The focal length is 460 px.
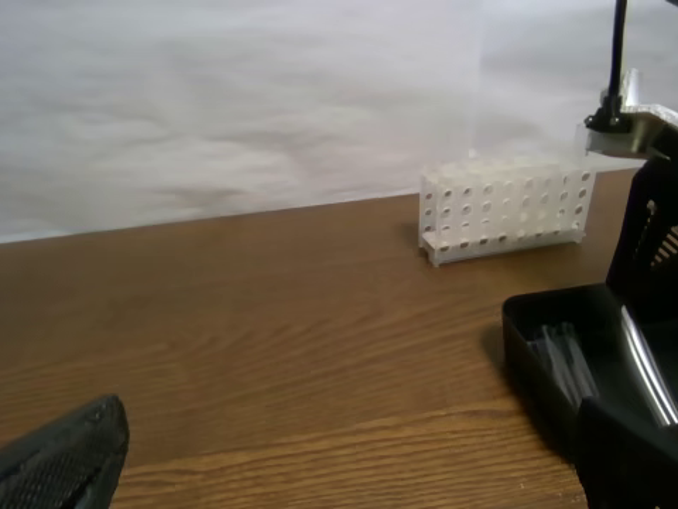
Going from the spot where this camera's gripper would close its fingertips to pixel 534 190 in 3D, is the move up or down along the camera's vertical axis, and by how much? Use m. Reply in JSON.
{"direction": "up", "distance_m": 0.102}

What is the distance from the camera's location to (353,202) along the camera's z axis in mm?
640

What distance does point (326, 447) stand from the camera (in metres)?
0.297

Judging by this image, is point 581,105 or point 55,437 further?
point 581,105

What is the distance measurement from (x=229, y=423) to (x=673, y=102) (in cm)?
72.9

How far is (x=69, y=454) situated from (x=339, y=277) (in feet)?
1.300

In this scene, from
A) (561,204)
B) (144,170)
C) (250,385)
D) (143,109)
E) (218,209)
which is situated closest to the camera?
(250,385)

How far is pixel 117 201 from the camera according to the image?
1.962ft

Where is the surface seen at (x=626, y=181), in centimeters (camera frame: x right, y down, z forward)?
(41.2, -10.4, 64.6)

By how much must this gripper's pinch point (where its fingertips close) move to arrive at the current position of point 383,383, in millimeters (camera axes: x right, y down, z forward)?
(32, 61, 246)

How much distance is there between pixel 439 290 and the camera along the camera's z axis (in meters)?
0.444

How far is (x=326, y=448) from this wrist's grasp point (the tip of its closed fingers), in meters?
0.220

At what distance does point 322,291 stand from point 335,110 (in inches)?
9.98

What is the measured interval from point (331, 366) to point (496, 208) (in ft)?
0.790

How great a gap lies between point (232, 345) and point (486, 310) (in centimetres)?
22.7

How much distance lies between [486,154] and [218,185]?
0.374 meters

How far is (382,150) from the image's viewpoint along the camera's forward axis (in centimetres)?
61.8

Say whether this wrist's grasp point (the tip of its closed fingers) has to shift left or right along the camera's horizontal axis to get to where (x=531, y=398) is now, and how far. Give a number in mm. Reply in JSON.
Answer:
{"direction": "right", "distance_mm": 134}

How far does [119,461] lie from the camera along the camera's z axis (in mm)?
98

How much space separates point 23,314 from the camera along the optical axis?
0.454 metres

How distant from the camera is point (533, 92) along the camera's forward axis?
60.9cm

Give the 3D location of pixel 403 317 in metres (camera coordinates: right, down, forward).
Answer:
(0.058, 0.057, 0.412)

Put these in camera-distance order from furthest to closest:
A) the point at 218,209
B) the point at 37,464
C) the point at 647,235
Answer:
the point at 218,209
the point at 647,235
the point at 37,464

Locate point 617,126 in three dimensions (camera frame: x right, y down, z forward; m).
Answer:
(0.178, -0.081, 0.287)

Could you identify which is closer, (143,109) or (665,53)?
(143,109)

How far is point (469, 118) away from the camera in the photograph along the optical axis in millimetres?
613

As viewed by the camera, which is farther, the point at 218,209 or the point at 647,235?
the point at 218,209
